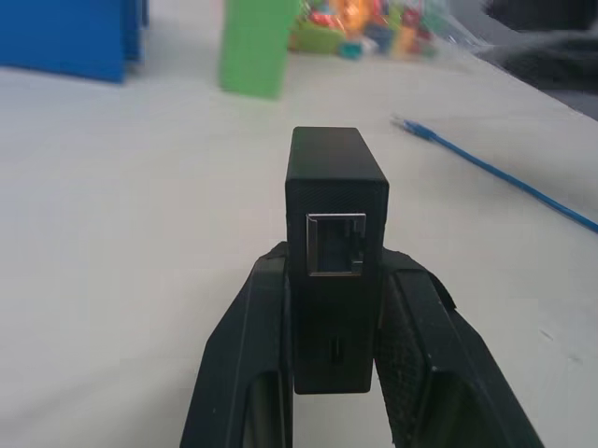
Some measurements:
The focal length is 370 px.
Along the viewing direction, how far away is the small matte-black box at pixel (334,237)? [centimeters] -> Estimated at 7.5 cm.
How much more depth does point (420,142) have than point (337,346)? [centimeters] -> By about 26.3 cm.
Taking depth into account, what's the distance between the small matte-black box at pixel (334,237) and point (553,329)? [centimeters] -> It comes to 20.1 cm.
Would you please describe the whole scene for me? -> A dark gripper holds a small black block with a metal-edged square opening above a pale surface. A blue cable lies to the right, and a blue box-like object, a bright green object and a pile of colourful items appear blurred in the background. Something dark is partly visible at the top right.
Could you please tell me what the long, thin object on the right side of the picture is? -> A blue cable
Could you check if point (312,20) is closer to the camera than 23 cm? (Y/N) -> N
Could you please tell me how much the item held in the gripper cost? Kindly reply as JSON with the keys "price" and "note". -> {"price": null, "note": "The price can't be determined from the photo."}
